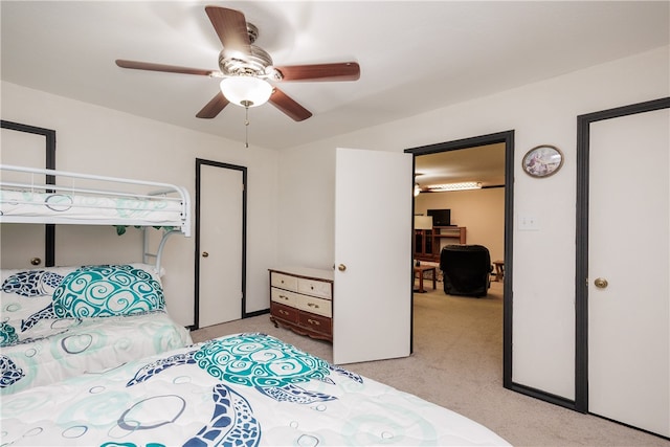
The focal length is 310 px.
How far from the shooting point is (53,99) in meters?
2.64

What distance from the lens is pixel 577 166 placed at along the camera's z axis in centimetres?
213

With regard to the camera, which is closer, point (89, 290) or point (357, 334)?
point (89, 290)

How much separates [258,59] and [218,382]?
1.50m

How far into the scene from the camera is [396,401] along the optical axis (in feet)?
3.51

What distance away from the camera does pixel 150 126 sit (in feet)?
10.6

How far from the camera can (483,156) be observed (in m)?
4.84

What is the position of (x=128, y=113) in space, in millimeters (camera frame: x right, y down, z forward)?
(-2049, -1090, 3051)

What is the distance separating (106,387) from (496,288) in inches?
257

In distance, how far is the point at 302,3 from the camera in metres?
1.51

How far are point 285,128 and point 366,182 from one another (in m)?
1.25

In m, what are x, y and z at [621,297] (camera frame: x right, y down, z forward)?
(1.84, 0.48, 1.98)

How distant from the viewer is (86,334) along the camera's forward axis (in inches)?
71.1

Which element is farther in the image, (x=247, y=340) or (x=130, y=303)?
(x=130, y=303)

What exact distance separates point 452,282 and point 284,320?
130 inches

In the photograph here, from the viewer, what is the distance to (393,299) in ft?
9.64

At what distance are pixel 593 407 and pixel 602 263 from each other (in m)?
0.96

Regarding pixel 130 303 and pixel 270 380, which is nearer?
pixel 270 380

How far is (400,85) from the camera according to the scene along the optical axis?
94.1 inches

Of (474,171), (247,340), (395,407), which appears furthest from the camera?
(474,171)

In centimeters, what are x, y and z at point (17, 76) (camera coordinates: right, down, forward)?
(-241, -111, 234)

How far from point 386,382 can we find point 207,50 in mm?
2716

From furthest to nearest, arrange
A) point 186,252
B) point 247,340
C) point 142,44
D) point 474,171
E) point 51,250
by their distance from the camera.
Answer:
point 474,171
point 186,252
point 51,250
point 142,44
point 247,340
